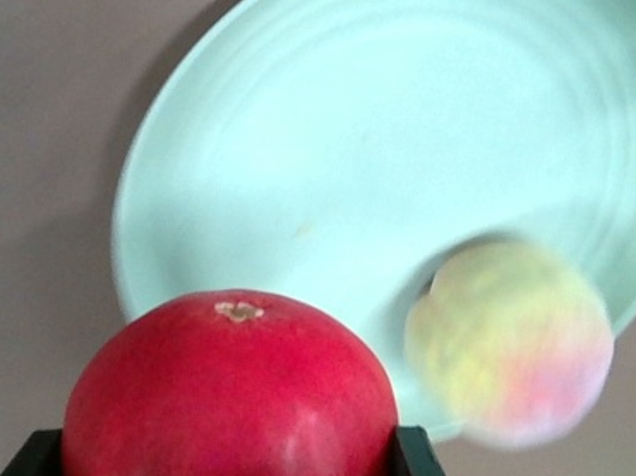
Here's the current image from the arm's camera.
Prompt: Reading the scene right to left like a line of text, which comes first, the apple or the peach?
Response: The peach

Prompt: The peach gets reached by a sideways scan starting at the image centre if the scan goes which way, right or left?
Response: Right

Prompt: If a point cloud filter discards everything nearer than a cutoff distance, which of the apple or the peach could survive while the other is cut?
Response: The peach

